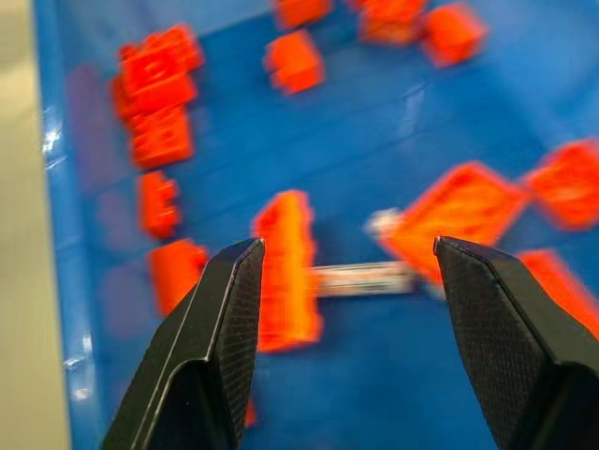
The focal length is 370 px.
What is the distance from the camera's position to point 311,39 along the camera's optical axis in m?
0.227

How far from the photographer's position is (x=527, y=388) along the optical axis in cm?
6.1

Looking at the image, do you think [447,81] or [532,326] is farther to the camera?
[447,81]

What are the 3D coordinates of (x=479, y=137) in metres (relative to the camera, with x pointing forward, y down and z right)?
(0.182, -0.043, 0.092)

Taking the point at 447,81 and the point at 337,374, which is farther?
the point at 447,81

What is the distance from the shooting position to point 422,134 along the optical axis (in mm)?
187

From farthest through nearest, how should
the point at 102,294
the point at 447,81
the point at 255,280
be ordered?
the point at 447,81 → the point at 102,294 → the point at 255,280

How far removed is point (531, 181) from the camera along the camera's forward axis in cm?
16.3

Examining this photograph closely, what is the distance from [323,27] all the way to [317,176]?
0.111 m

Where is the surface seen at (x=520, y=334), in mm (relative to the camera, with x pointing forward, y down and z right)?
(62, 19, 38)

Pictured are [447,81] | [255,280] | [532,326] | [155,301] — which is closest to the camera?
[532,326]

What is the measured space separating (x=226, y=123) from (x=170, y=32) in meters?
0.082

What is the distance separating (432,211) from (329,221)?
4.5 cm

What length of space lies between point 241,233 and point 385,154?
3.20 inches

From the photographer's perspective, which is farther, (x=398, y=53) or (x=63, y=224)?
(x=398, y=53)

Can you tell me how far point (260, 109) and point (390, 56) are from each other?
0.082 metres

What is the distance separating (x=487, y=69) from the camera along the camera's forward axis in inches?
7.85

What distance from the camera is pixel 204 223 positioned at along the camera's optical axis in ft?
0.580

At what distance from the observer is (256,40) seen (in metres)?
0.232

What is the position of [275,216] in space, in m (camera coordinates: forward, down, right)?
(0.162, -0.004, -0.008)

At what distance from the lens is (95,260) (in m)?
0.124

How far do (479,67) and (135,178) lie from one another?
0.638 ft

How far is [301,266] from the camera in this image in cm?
14.5
